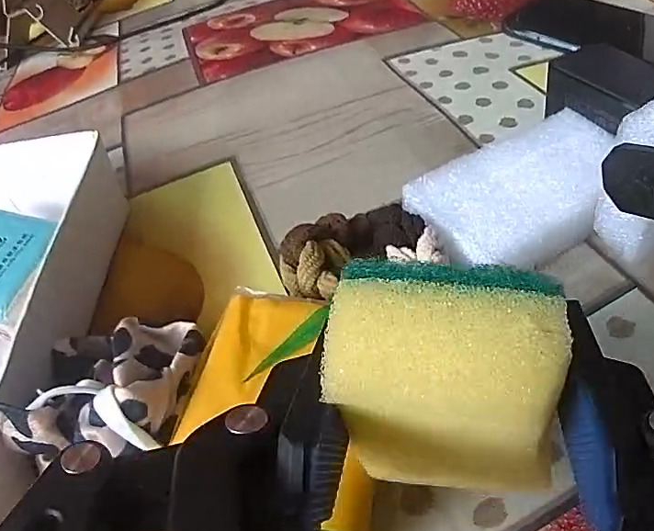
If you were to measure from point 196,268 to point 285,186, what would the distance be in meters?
0.06

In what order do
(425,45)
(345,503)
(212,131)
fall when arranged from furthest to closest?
(425,45) > (212,131) > (345,503)

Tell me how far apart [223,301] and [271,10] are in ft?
0.92

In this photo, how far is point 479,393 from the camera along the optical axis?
0.279ft

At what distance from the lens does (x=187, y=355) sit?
15.5 cm

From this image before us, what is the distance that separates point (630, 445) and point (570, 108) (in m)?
0.19

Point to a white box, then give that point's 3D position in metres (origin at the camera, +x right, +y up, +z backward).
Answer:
[31, 223], at (-0.120, 0.012, -0.206)

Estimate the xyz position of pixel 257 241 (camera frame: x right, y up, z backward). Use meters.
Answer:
(-0.028, 0.009, -0.226)

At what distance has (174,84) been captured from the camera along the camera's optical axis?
0.34 meters

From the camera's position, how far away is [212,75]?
1.097 ft

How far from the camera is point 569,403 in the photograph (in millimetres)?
88

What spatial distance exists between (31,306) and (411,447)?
0.13m

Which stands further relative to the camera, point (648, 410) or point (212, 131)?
point (212, 131)

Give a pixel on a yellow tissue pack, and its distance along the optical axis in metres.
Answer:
[250,370], 0.146 metres

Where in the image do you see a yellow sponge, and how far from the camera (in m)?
(448, 379), 0.086 m

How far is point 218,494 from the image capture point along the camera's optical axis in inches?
2.71

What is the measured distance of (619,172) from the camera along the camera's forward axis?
0.13 metres

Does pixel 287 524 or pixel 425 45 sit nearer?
pixel 287 524

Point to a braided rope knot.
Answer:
(322, 250)

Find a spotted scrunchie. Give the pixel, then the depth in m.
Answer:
(112, 388), 0.138 m

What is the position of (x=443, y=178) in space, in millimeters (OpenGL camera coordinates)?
(42, 32, -202)

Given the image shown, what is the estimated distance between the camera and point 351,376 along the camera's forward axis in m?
0.09
